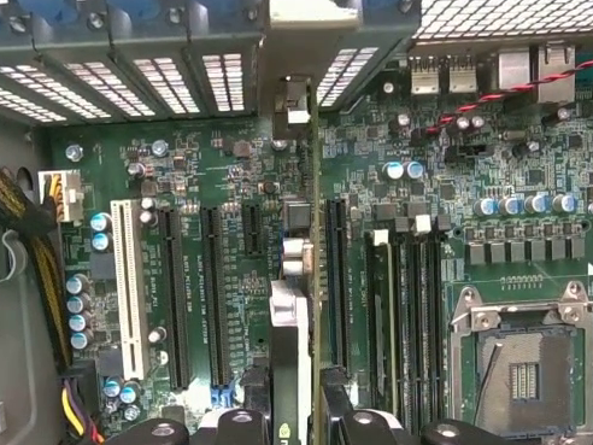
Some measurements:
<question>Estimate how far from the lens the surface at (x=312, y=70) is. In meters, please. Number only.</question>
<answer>0.161</answer>
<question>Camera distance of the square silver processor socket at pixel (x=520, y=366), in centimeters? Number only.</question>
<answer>25.0</answer>
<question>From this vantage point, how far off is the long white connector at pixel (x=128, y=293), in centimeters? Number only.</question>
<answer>22.0</answer>
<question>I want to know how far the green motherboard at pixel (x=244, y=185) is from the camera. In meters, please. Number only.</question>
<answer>0.235</answer>
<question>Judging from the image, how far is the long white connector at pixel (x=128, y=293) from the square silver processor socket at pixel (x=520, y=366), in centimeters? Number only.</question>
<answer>20.2</answer>
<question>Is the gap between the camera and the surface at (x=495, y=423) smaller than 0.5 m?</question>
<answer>Yes.</answer>
